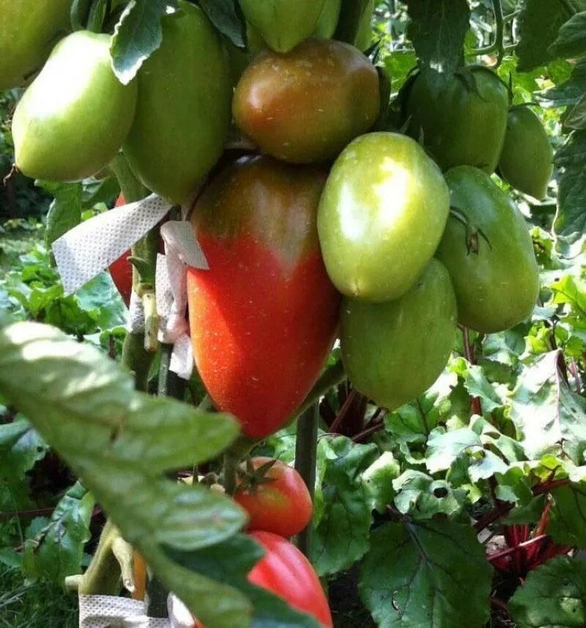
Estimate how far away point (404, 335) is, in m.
0.479
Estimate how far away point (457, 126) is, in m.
0.531
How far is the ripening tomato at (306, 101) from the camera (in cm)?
47.6
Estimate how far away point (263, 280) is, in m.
0.513
